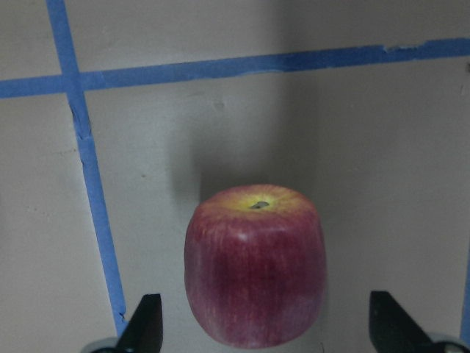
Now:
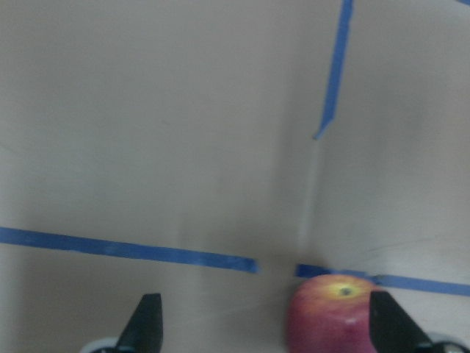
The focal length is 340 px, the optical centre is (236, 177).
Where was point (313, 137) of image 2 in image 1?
out of view
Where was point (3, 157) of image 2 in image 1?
out of view
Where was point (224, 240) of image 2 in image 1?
out of view
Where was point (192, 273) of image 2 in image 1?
out of view
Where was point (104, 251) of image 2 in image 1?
out of view
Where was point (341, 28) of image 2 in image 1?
out of view
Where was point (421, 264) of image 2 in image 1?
out of view
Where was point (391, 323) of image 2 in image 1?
on the gripper
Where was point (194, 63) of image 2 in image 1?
out of view
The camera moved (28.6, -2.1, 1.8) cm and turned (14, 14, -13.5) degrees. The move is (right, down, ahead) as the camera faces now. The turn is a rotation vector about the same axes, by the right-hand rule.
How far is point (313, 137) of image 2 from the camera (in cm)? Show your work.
Match in image 1: out of view, so can't triangulate
Depth by eye ≈ 25.2 cm
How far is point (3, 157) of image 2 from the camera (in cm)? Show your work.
Match in image 1: out of view, so can't triangulate
Depth by eye ≈ 21.2 cm
